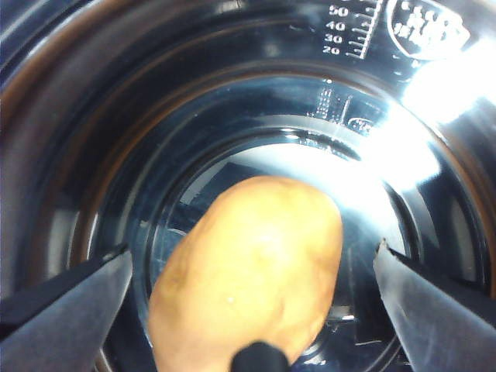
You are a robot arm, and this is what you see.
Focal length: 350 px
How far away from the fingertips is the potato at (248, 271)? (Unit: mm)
31
